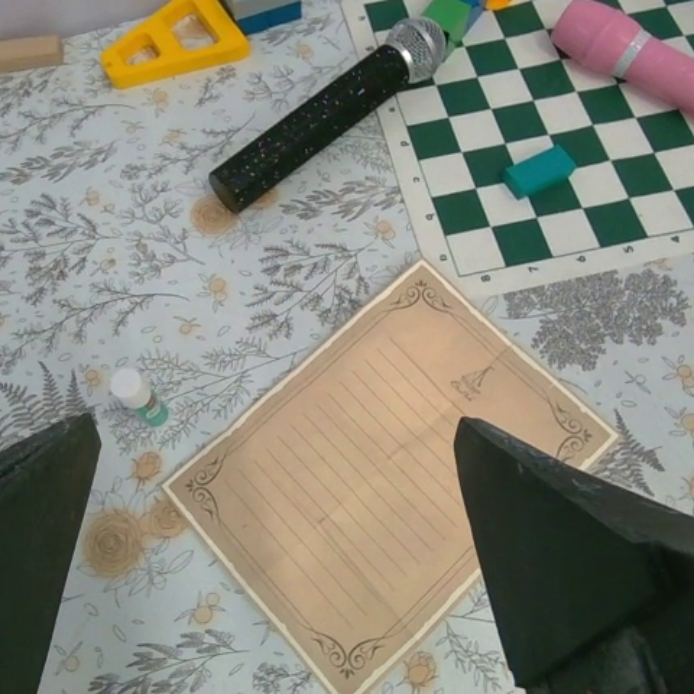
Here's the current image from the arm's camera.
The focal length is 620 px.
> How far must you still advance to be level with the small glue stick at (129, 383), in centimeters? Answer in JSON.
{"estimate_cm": 14.5}
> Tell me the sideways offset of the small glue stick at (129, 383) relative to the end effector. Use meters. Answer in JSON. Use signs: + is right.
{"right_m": -0.088}
